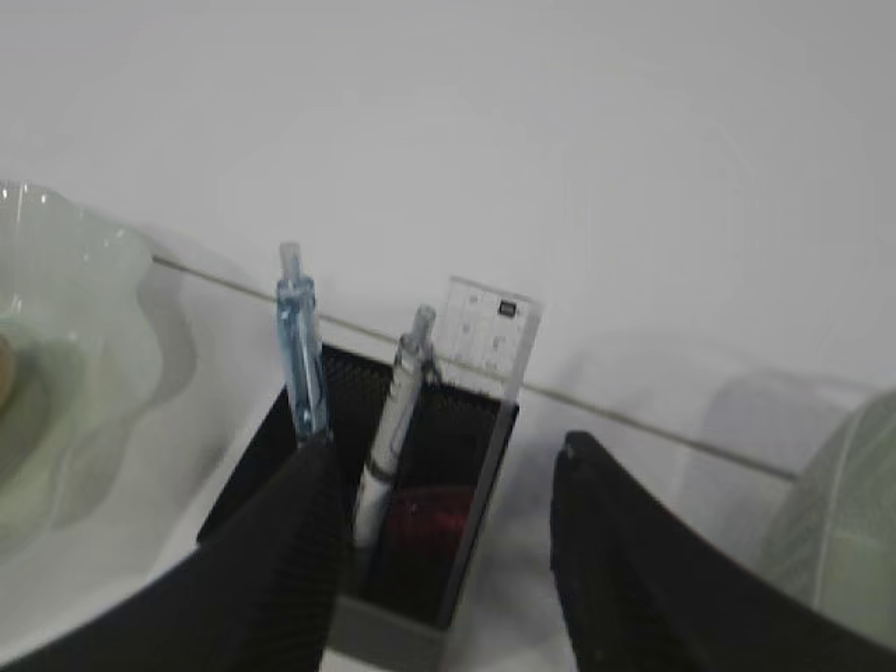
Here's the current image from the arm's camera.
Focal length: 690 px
Want the blue-grey pen at (297, 304) closer to the image centre? Push it from which side, right or left? Left
Which side of the frame, right or left, holds the blue-grey pen at (297, 304)? Left
